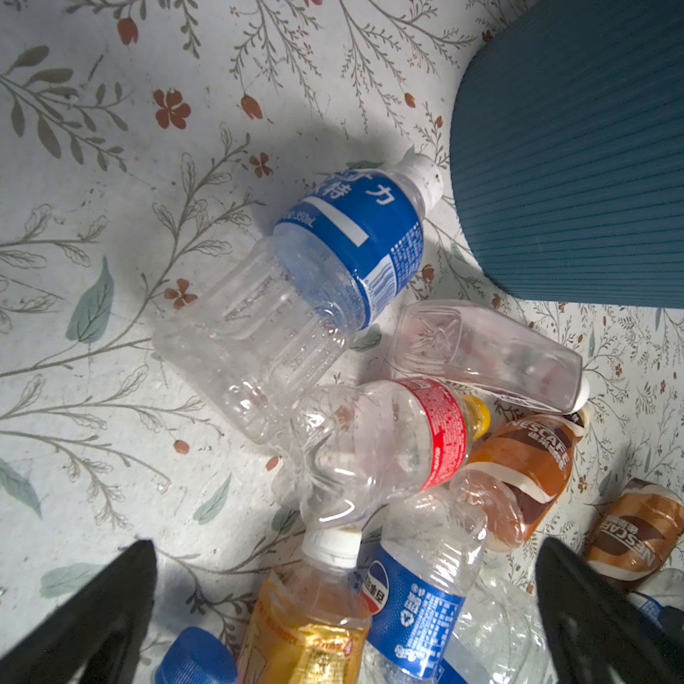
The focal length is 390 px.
What planar nudge makes the fingers point straight at the blue-labelled bottle at (254,343) (centimetres)?
Answer:
3.2 to the left / 2.3 up
Is the gripper to the left of the red label at (432,395) in the image?
Answer:
Yes
What depth would a depth sensor at the camera report for the blue-labelled bottle at (254,343) (centimetres)?
Answer:
14.3
I want to know how far the red label at (432,395) is from the camera. Report lengths in centimetres.
Answer:
21.6
